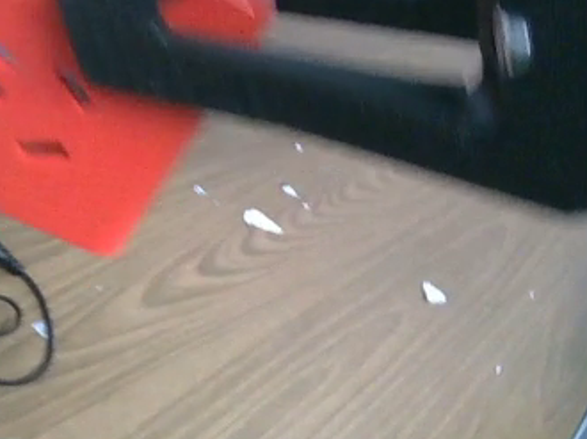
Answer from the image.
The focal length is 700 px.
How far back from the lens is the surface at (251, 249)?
35.4 centimeters
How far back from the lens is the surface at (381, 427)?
34.2 centimeters
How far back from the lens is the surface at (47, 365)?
25.9 centimeters
